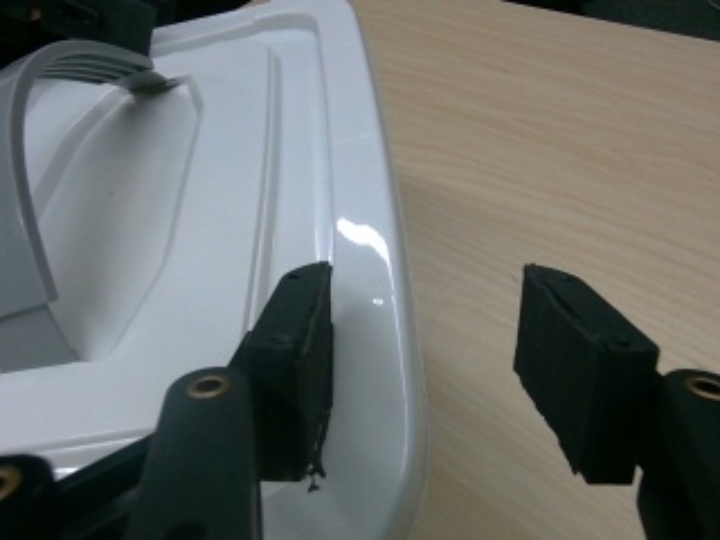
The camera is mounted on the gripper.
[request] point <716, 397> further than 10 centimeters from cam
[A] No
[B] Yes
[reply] [A]
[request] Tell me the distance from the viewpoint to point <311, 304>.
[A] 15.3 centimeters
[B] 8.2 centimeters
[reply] [B]
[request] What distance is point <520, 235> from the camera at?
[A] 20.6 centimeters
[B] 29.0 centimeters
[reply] [B]
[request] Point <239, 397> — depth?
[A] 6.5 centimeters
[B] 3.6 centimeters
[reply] [A]
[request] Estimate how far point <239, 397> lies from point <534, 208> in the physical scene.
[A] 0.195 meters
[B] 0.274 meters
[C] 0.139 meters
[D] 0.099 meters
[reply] [B]
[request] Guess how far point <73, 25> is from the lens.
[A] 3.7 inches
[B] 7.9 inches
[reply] [B]
